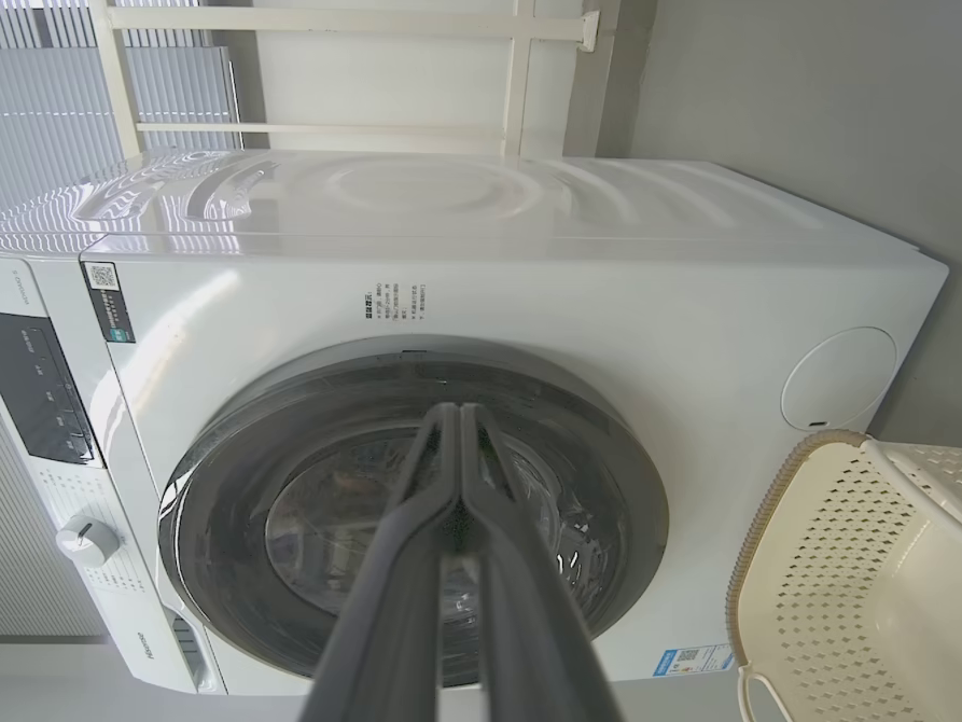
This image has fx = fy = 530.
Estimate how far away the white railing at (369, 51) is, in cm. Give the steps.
Actual size ~ 75.7 cm
Endpoints: (99, 51), (530, 51)
Size in pixels = 530 - 99 = 431 px
Distance = focal length * actual size / size in pixels = 530 * 75.7 / 431 = 93.1 cm
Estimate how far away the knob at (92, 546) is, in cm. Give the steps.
Actual size ~ 5.1 cm
Endpoints: (67, 521), (106, 560)
Size in pixels = sqrt((106 - 67)**2 + (560 - 521)**2) = 55 px
Distance = focal length * actual size / size in pixels = 530 * 5.1 / 55 = 49.1 cm
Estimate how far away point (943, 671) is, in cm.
42.2
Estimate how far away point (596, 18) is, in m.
0.910
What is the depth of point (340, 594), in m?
0.540
